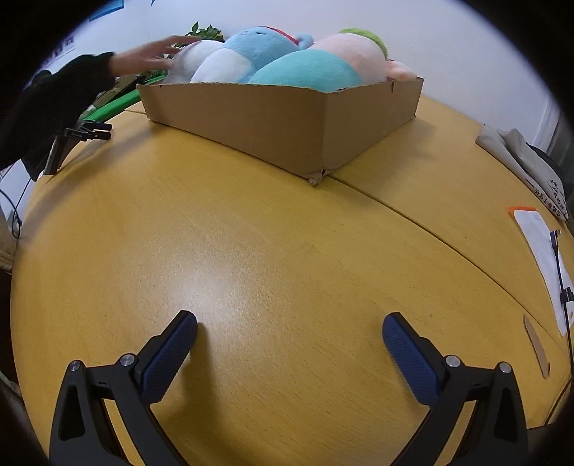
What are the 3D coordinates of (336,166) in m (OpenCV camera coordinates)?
(0.043, -0.073, 0.186)

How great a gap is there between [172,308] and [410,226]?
18.0cm

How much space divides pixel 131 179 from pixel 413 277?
29.8 centimetres

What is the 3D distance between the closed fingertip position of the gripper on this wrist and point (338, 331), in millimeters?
33

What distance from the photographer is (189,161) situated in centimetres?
21.5

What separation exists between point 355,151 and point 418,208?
0.278 ft

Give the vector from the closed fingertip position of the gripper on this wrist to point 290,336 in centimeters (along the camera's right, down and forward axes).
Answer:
(0.0, 1.0, -1.9)

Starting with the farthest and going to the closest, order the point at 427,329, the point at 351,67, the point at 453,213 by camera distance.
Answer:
the point at 453,213 → the point at 351,67 → the point at 427,329

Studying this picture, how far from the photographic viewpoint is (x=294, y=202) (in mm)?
170

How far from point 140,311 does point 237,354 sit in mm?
71

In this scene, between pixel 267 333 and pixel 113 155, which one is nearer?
pixel 267 333

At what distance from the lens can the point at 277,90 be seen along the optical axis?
13.4 cm

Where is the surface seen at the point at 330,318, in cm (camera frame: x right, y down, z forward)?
(2.3, 3.9, 11.5)

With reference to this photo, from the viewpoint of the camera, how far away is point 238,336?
11.0 cm

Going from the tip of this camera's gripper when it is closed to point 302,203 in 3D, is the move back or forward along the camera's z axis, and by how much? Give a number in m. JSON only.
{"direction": "forward", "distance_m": 0.040}

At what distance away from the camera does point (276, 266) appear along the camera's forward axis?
0.136m

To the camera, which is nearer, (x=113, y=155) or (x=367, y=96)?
(x=367, y=96)

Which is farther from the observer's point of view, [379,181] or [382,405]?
[379,181]

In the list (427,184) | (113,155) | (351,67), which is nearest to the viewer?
(351,67)

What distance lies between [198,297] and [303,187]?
0.395 feet

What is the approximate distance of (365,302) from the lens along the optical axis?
0.121 metres

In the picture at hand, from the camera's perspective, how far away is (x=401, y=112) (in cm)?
24.5

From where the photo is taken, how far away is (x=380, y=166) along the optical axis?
0.205 metres

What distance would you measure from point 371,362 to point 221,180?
185mm

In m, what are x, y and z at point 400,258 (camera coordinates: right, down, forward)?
(0.077, 0.007, 0.138)

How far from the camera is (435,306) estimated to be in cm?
11.5

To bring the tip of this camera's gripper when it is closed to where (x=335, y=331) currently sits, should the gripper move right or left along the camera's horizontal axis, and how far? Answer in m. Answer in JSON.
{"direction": "right", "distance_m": 0.024}
